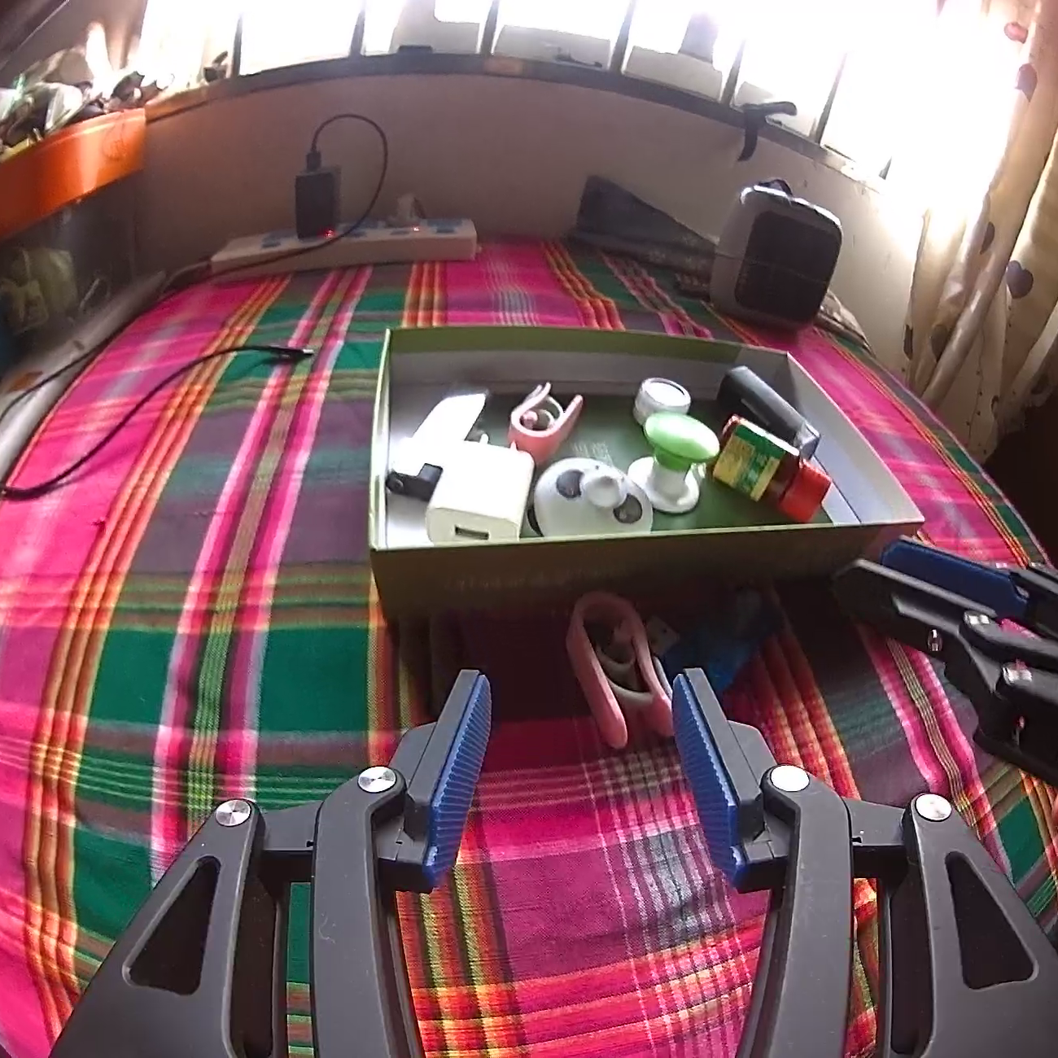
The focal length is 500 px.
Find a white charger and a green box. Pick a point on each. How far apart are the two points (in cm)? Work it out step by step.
White charger: pixel (481, 494), depth ~ 17.2 cm
Green box: pixel (734, 541), depth ~ 16.7 cm
Gap across the image ~ 8.9 cm
Depth gap = 17.2 - 16.7 = 0.5 cm
Distance = sqrt(gap across the image**2 + depth gap**2) = sqrt(8.9**2 + 0.5**2) = 8.9 cm
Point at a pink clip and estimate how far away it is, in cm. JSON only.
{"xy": [539, 427], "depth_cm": 22.5}
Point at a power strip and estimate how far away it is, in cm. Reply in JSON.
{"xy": [431, 240], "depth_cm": 37.1}
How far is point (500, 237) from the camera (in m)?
0.461
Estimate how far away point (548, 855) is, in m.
0.121
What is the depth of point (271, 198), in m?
0.359
